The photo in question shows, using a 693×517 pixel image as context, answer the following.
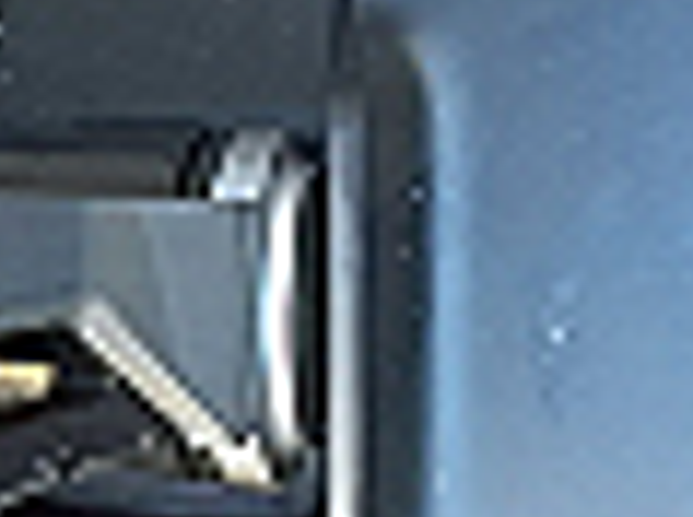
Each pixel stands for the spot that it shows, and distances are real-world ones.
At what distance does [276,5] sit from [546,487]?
22.2 centimetres

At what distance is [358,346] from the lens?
38.0 cm

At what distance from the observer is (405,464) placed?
1.267 ft

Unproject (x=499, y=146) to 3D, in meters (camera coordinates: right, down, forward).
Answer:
(0.054, -0.042, 0.399)

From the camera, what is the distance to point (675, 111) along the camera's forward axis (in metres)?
0.394

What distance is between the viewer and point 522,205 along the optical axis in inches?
15.58

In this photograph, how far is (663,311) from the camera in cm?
38.8

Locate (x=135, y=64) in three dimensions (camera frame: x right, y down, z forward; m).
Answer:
(-0.096, -0.089, 0.460)

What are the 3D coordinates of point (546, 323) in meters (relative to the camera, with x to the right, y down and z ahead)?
(0.067, 0.022, 0.390)

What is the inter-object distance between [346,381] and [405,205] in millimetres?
70

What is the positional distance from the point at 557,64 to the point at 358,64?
7.2 centimetres

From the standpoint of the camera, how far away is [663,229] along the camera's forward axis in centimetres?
39.1

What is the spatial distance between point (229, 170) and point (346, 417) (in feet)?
0.329

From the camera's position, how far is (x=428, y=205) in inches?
15.65

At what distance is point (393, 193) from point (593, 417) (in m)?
0.102

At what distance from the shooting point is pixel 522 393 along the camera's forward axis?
387 millimetres

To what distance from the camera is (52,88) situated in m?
0.465

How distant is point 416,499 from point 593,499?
5.7cm
